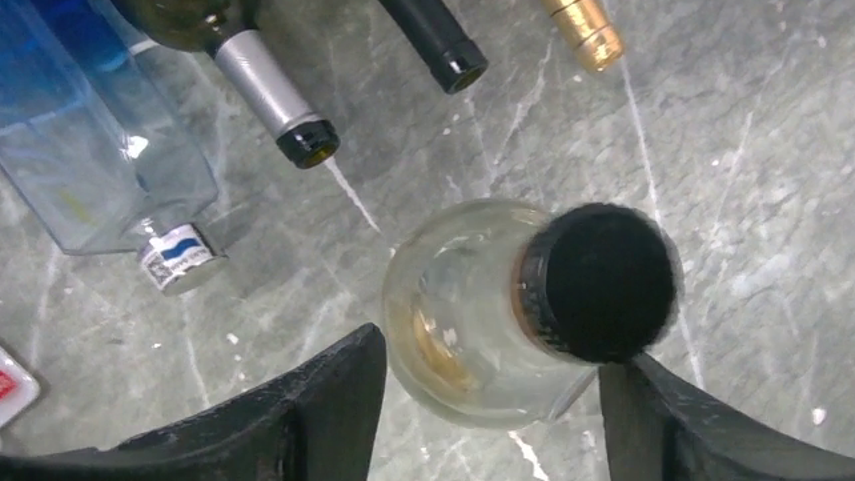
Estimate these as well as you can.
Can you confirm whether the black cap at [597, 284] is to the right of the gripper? Yes.
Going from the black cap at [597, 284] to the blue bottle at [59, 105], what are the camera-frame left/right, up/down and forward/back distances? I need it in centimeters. 21.5 cm to the left, 7.4 cm up and 15.6 cm forward.
